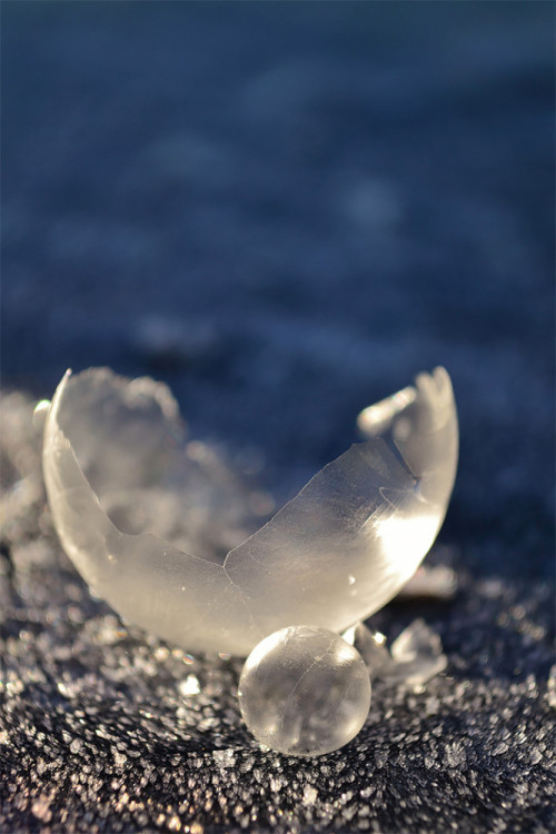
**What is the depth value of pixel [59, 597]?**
174 mm

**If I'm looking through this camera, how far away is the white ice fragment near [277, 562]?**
143 mm

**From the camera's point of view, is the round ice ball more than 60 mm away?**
yes

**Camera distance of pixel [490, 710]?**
153 mm

